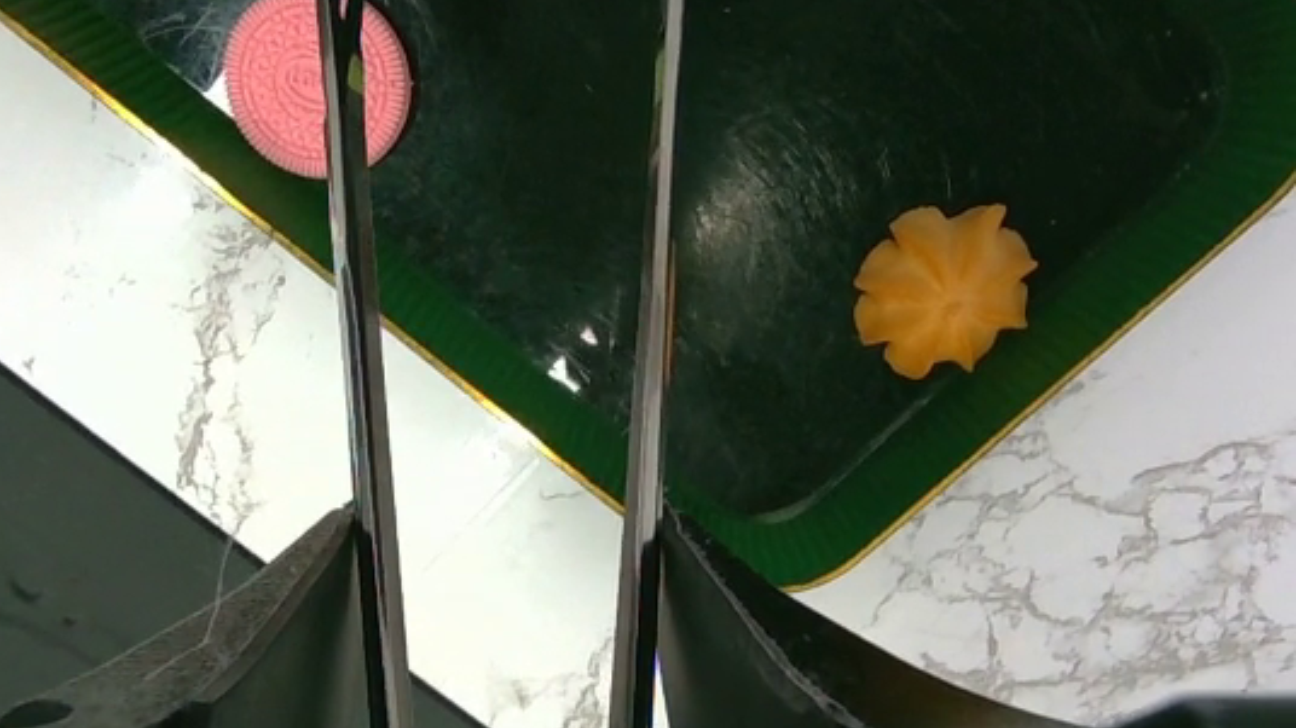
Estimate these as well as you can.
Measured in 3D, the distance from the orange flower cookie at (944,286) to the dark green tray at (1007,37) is 5.8 cm.
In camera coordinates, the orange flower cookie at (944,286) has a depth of 22.6 cm.
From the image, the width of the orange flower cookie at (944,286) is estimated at 4.0 cm.
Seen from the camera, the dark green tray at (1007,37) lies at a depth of 21.4 cm.
